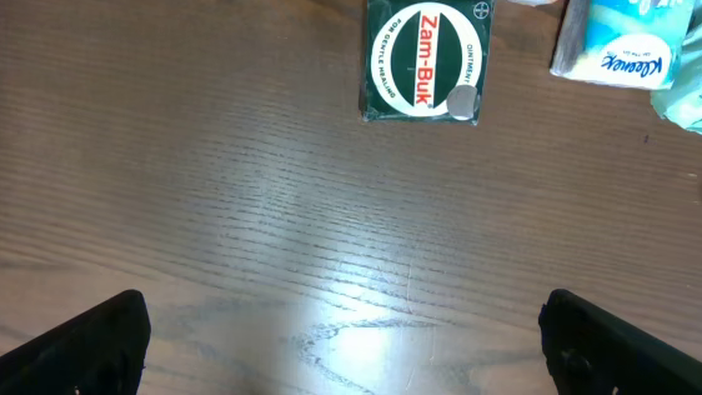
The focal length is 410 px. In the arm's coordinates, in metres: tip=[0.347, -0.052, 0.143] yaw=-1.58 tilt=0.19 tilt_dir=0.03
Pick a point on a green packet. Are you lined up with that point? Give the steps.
Green packet: pixel (427, 45)
Going straight down, the gripper lands at: (341, 161)
Offset right in the image ≈ 0.041 m
Offset up in the image ≈ 0.064 m
Image right, in the arm's axes = (cos(yaw), sin(yaw)) = (cos(-1.58), sin(-1.58)) = (-0.009, -1.000)
Image up, in the arm's axes = (-sin(yaw), cos(yaw)) = (1.000, -0.009)
Move = offset right * image right + offset up * image up = 0.041 * (-0.009, -1.000) + 0.064 * (1.000, -0.009) = (0.064, -0.042) m
Goal = tip + move = (0.347, -0.052) + (0.064, -0.042) = (0.411, -0.094) m
Length of the move = sqrt(0.064^2 + (-0.042)^2) = 0.077 m
Lined up (within 0.02 m)? 0.077 >= 0.02, so no
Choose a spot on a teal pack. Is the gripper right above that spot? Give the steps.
Teal pack: pixel (696, 103)
Going straight down, the gripper lands at: (341, 161)
Offset right in the image ≈ 0.176 m
Offset up in the image ≈ 0.039 m
Image right, in the arm's axes = (cos(yaw), sin(yaw)) = (cos(-1.58), sin(-1.58)) = (-0.009, -1.000)
Image up, in the arm's axes = (-sin(yaw), cos(yaw)) = (1.000, -0.009)
Move = offset right * image right + offset up * image up = 0.176 * (-0.009, -1.000) + 0.039 * (1.000, -0.009) = (0.037, -0.176) m
Goal = tip + move = (0.347, -0.052) + (0.037, -0.176) = (0.384, -0.228) m
Length of the move = sqrt(0.037^2 + (-0.176)^2) = 0.180 m
Lined up (within 0.02 m)? 0.180 >= 0.02, so no
